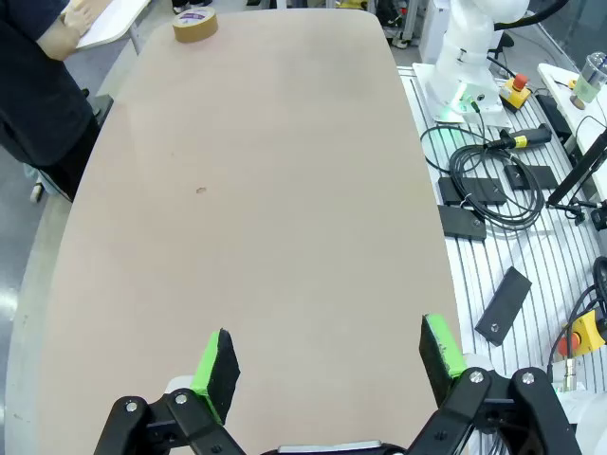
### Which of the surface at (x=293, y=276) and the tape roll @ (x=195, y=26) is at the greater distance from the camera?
tape roll @ (x=195, y=26)

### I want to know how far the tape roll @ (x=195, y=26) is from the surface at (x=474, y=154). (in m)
0.711

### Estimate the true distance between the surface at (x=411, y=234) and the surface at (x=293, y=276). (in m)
0.193

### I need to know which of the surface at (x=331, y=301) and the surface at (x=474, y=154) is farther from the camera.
surface at (x=474, y=154)

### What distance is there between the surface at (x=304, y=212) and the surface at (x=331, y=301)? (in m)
0.142

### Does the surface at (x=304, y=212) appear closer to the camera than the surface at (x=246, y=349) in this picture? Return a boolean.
false

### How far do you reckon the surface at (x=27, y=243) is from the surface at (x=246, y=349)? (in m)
1.495

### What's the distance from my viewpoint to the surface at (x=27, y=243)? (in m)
1.271

